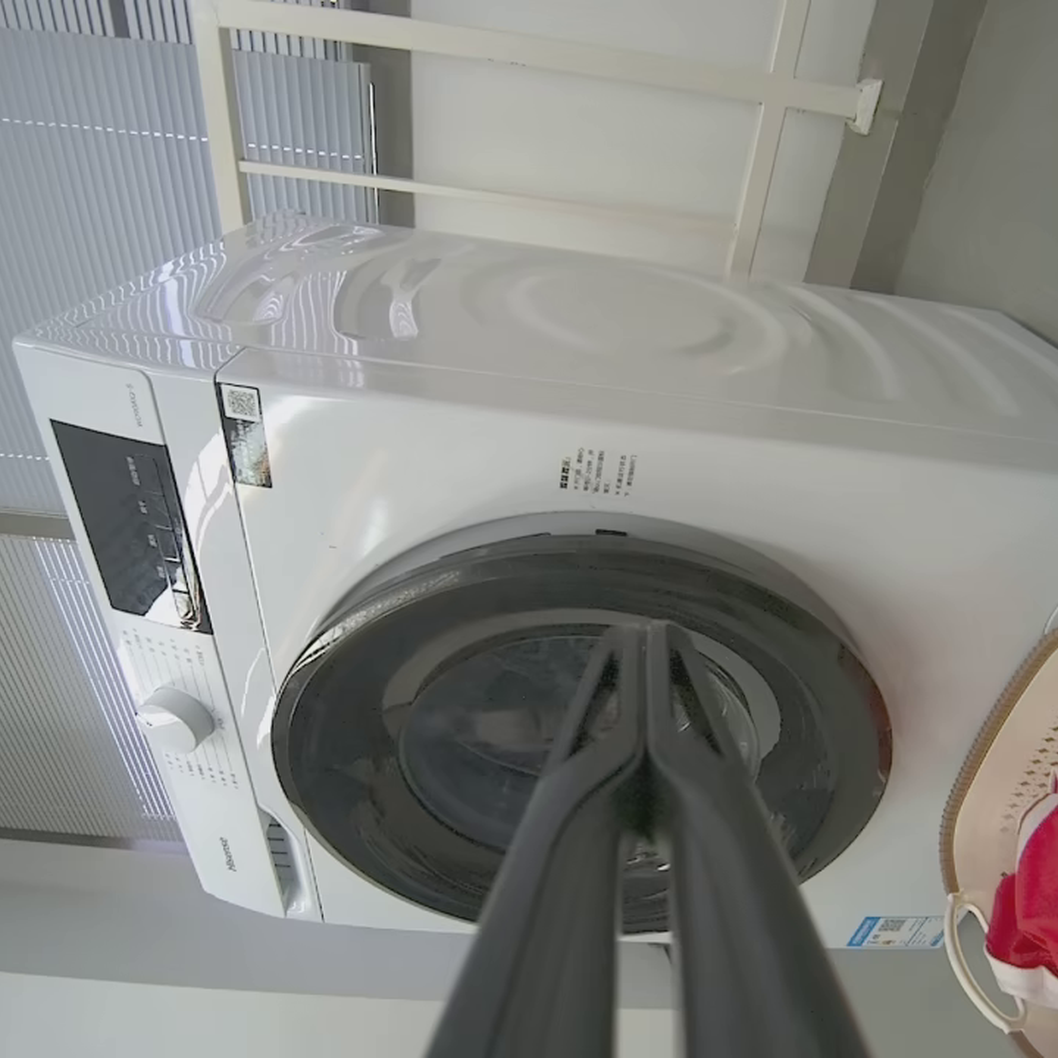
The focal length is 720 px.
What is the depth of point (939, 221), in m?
1.057
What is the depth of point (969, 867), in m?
0.621
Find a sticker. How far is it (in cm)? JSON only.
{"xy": [594, 472], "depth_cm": 46.6}
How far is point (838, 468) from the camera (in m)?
0.463
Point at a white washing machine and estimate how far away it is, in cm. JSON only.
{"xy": [429, 450], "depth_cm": 45.8}
